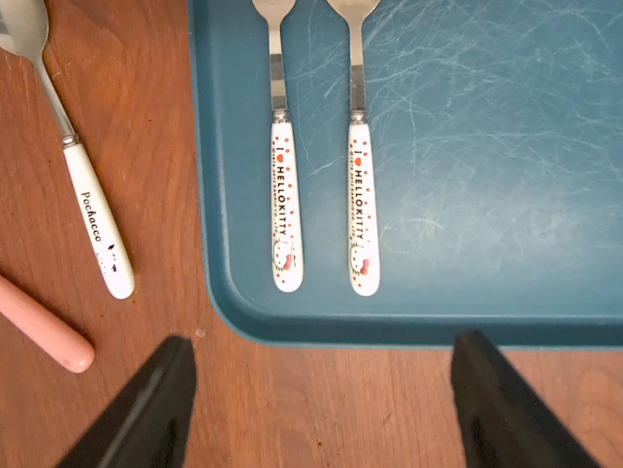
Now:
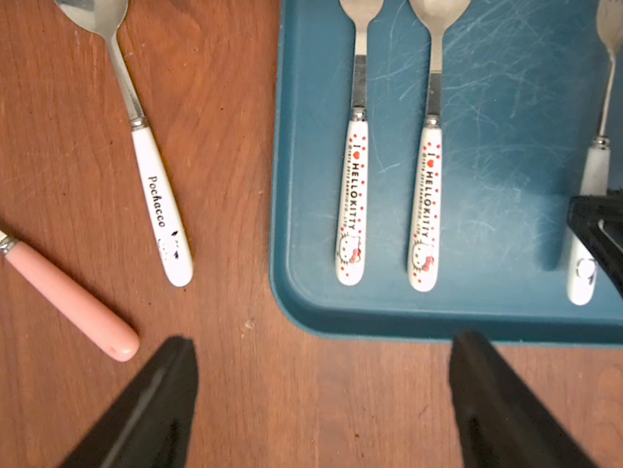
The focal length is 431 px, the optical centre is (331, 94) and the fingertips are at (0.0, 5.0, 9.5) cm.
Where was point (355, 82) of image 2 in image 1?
[272, 82]
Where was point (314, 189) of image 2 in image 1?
[247, 195]
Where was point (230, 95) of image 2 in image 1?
[156, 106]
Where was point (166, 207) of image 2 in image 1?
[101, 221]
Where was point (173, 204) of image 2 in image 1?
[109, 218]
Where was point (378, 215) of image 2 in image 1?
[314, 218]
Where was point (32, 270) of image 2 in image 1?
out of view
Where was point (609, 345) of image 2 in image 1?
[588, 347]
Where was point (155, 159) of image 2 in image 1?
[87, 175]
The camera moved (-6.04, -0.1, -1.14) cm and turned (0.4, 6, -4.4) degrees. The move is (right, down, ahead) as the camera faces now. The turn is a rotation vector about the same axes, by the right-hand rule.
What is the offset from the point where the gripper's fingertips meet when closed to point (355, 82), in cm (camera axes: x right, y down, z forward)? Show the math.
Same point in image 1: (272, 82)
Lens distortion: small
Without the rotation = (272, 82) rotated by (-0.4, -6, 4.4) degrees = (226, 78)
Disparity in x = 226 - 355 = -129 px
Pixels from centre = 226 - 331 = -105 px
Depth = (focal length * move right - pixels from centre * move ahead) / disparity = (431 * (-6.04) - (-105) * (-1.14)) / (-129) = (-2603.24 - 119.7) / (-129) = -2722.94 / (-129) = 21.1 cm
Right of the camera = (x - centre x) * depth / focal length = (355 - 331) * 21.1 / 431 = 1.2 cm
Down from the camera = (y - centre y) * depth / focal length = (82 - 94) * 21.1 / 431 = -0.6 cm
Offset = (right, down, depth) - fingertips = (1.2, -0.6, 21.1) - (0.0, 5.0, 9.5) = (1.2, -5.6, 11.6) cm
Between the fingers? no
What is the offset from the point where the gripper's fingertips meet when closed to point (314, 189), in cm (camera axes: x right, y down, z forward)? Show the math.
Same point in image 1: (247, 195)
Lens distortion: small
Without the rotation = (247, 195) rotated by (-0.4, -6, 4.4) degrees = (191, 192)
Disparity in x = 191 - 314 = -123 px
Pixels from centre = 191 - 331 = -140 px
Depth = (focal length * move right - pixels from centre * move ahead) / disparity = (431 * (-6.04) - (-140) * (-1.14)) / (-123) = (-2603.24 - 159.6) / (-123) = -2762.84 / (-123) = 22.5 cm
Right of the camera ≈ -0.9 cm
Down from the camera ≈ 4.6 cm
Offset = (right, down, depth) - fingertips = (-0.9, 4.6, 22.5) - (0.0, 5.0, 9.5) = (-0.9, -0.4, 13.0) cm
Between the fingers? no
